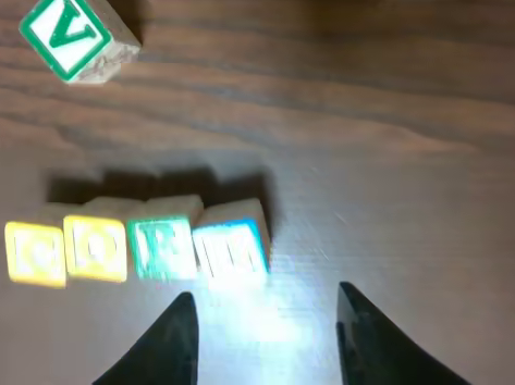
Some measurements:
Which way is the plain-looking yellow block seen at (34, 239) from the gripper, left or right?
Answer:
left
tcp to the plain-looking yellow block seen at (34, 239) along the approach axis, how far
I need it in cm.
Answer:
6.9
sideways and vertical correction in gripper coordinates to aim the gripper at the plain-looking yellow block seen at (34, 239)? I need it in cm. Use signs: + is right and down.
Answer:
[-10.6, 2.1]
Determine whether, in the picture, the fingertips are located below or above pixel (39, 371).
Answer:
above
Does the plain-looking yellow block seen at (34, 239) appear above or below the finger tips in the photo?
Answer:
above
